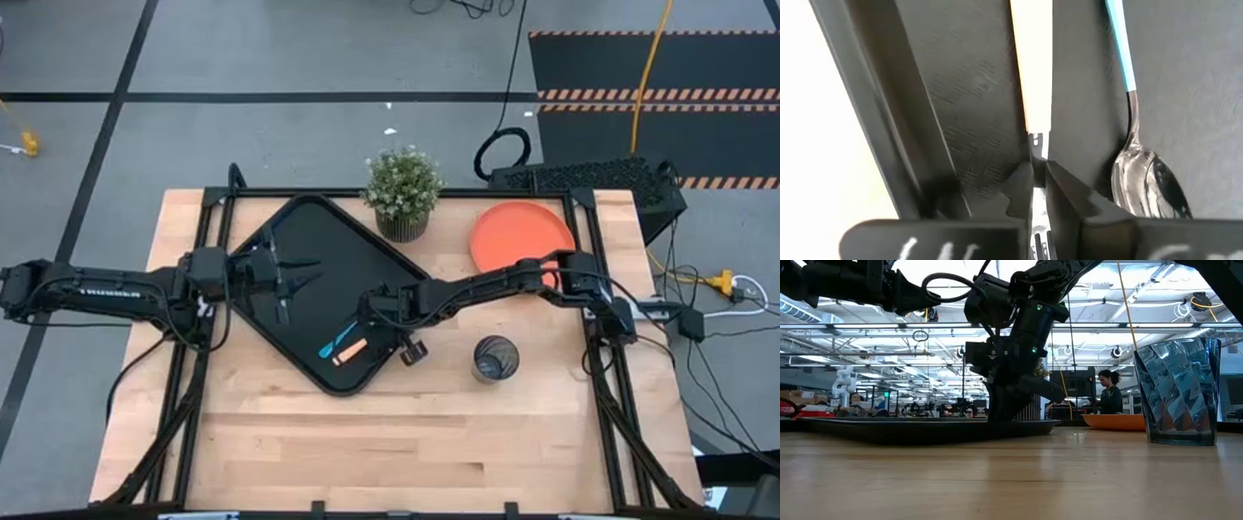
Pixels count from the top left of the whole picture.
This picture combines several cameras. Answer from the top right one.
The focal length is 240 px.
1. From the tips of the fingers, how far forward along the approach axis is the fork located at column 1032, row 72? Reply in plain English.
Ignoring sideways offset, the fork located at column 1032, row 72 is ahead of the fingertips along the gripper's axis by 0.007 metres.
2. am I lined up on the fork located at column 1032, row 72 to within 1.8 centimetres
no
